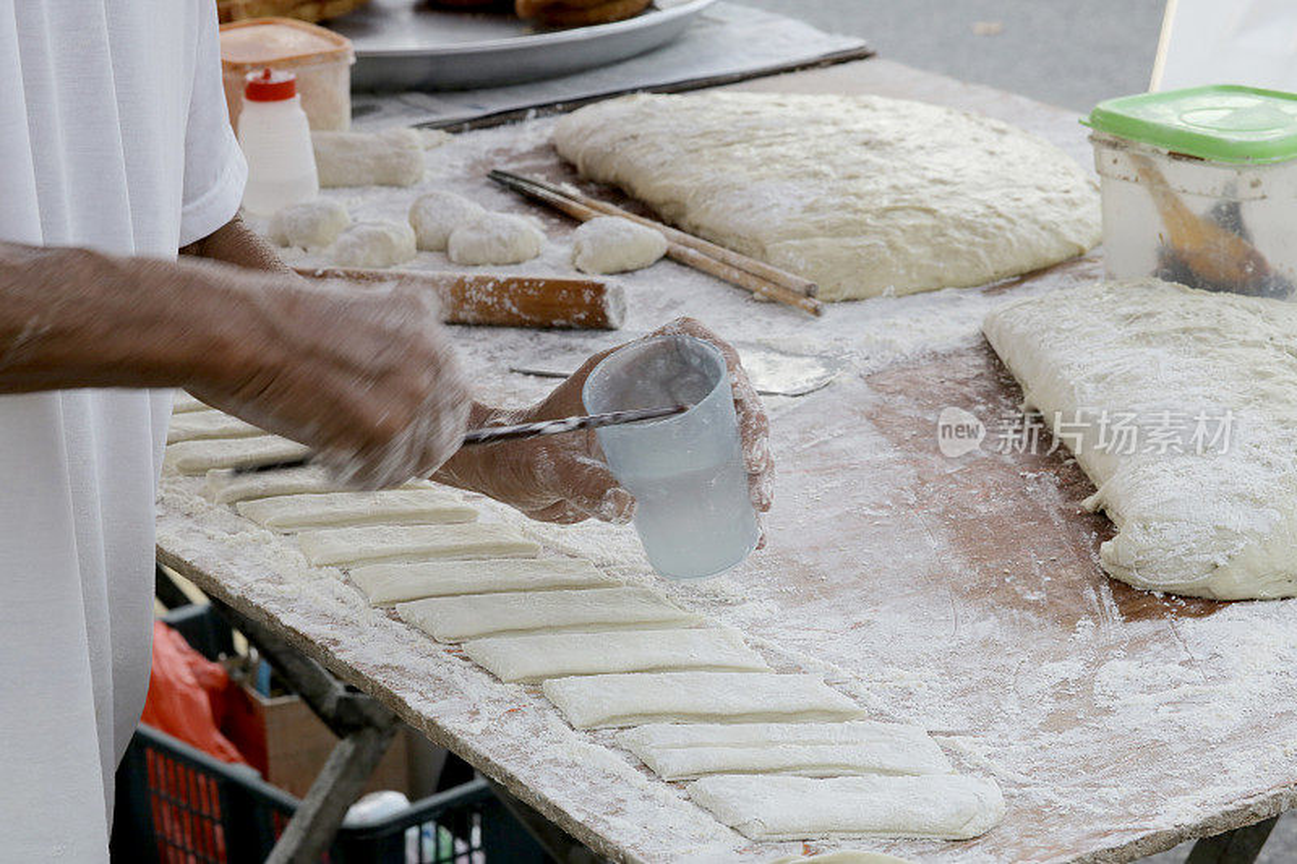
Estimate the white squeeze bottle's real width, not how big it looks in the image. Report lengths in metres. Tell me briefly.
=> The physical width of the white squeeze bottle comes out to 0.06 m.
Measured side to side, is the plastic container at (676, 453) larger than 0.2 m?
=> No.
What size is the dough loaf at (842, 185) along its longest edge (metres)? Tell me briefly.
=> From one end to the other, the dough loaf at (842, 185) is roughly 0.50 m.
